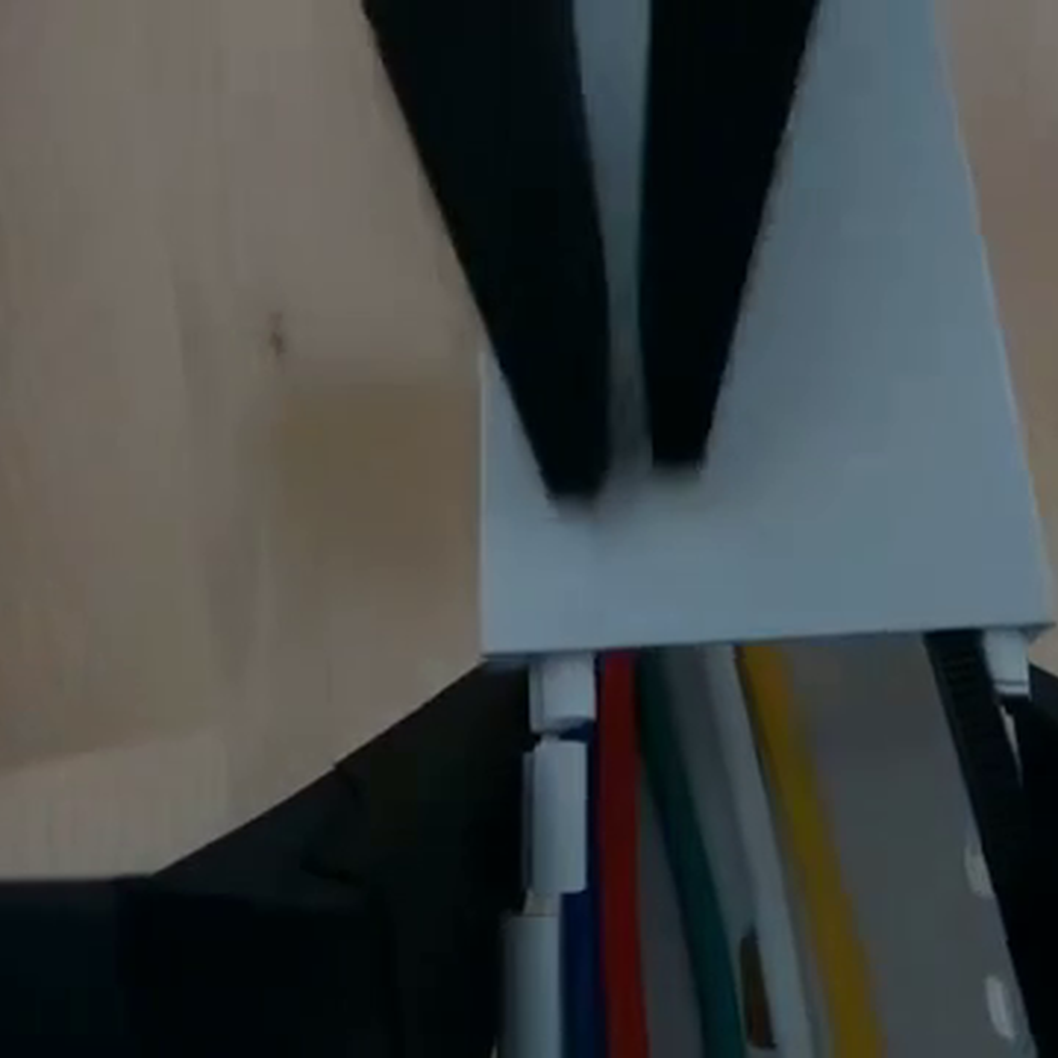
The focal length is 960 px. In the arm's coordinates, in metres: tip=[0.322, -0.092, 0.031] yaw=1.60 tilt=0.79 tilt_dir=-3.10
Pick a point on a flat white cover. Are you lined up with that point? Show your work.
Flat white cover: pixel (844, 442)
Spot straight below the gripper: (756, 698)
Offset right in the image ≈ 0.008 m
Offset up in the image ≈ 0.020 m
Image right, in the arm's axes = (cos(yaw), sin(yaw)) = (cos(1.60), sin(1.60)) = (-0.029, 1.000)
Image up, in the arm's axes = (-sin(yaw), cos(yaw)) = (-1.000, -0.029)
Move = offset right · image right + offset up · image up = 0.008 · (-0.029, 1.000) + 0.020 · (-1.000, -0.029) = (-0.020, 0.007) m
Target = tip + move = (0.322, -0.092) + (-0.020, 0.007) = (0.302, -0.085) m
Distance to move = √((-0.020)² + 0.007²) = 0.021 m
Lined up (within 0.02 m)? 0.021 ≥ 0.02, so no
